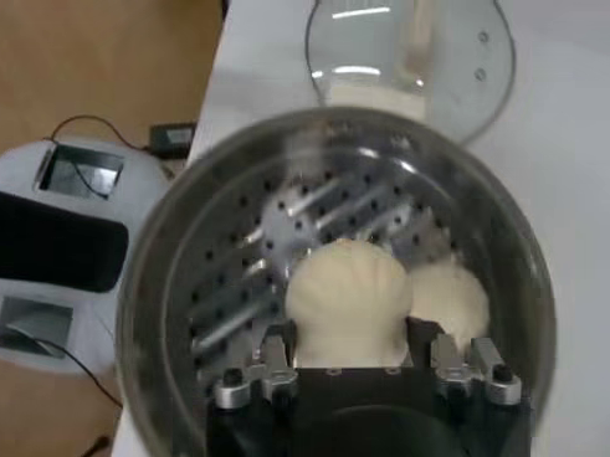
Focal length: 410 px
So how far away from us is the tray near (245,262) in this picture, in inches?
13.8 in.
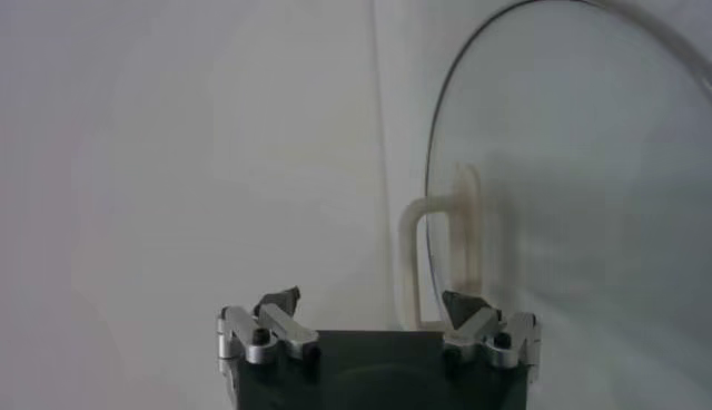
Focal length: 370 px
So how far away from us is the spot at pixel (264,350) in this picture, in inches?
5.6 in.
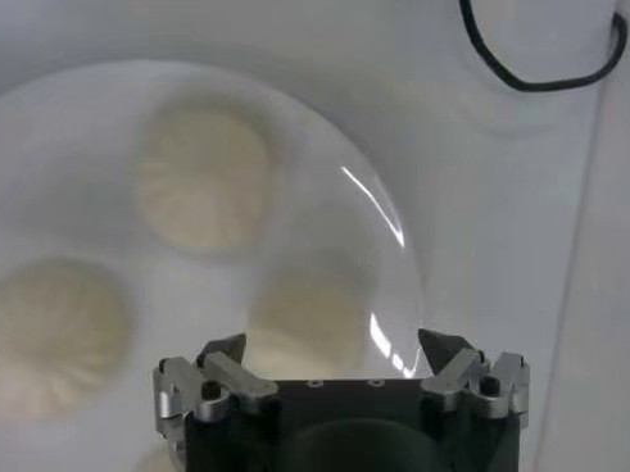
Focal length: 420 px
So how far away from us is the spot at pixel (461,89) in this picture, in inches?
12.8 in.
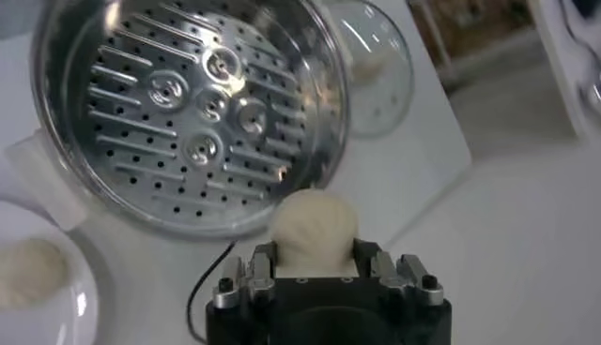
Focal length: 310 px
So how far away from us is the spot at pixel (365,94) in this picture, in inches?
24.9 in.
